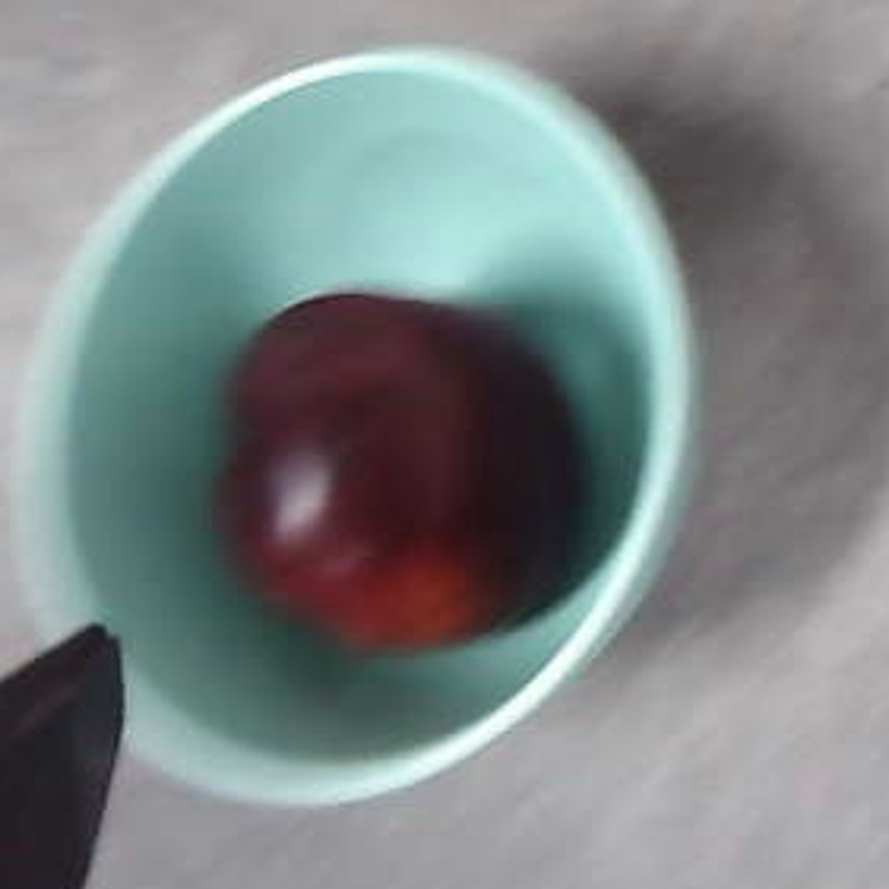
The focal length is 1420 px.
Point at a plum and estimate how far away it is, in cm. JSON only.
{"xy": [403, 479], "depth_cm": 22.3}
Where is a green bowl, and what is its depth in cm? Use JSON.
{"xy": [422, 172], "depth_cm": 26.7}
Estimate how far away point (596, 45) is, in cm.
28.8
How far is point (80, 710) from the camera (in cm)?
11.1
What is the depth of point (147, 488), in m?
0.266
